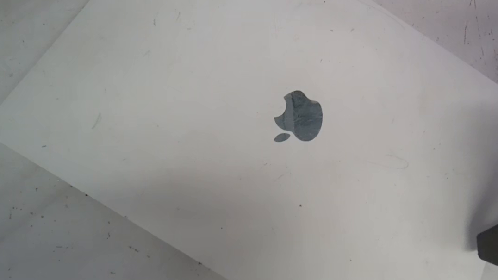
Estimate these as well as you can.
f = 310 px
Teleop here, how wide is the apple logo seen at (299, 121) so I can set the jaws? Tell me briefly.
Answer:
roughly 1.0 inches
how far away is the laptop seen at (231, 99) from the camera in this shot
Answer in a sentence.
Answer:
The depth is 7.9 inches.
